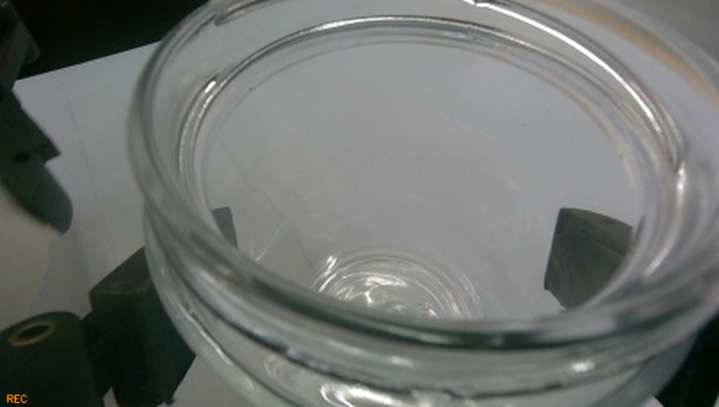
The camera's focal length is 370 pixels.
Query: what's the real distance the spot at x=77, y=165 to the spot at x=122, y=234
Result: 3.7in
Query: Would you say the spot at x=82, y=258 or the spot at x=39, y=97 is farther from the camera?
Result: the spot at x=39, y=97
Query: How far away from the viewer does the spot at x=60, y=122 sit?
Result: 12.3in
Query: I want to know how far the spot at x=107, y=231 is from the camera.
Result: 9.2in
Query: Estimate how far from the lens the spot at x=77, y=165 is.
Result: 10.9in
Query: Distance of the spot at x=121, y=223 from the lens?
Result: 9.3in
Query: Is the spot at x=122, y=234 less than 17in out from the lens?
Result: yep
